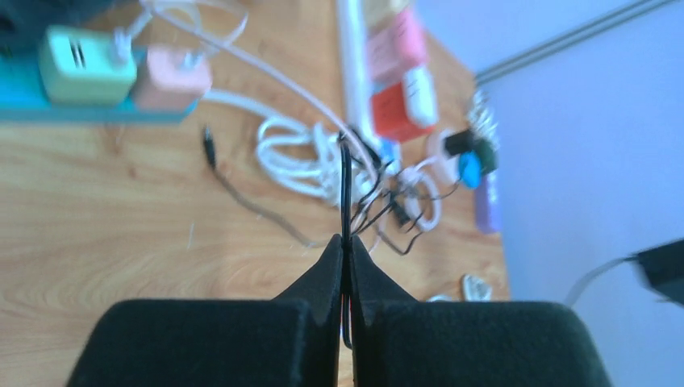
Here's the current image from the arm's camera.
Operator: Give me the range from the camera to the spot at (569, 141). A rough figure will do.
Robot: Its depth is about 80 centimeters.
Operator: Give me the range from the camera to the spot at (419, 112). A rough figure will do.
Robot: Its depth is about 41 centimeters.
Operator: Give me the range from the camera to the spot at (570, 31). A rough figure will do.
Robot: Its depth is about 81 centimeters.
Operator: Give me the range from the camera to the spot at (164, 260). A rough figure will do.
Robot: Its depth is about 27 centimeters.
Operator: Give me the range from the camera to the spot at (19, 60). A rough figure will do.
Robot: Its depth is about 21 centimeters.
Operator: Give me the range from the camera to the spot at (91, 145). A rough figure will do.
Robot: Its depth is about 25 centimeters.
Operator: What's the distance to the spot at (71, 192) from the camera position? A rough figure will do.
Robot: I'd say 24 centimeters.
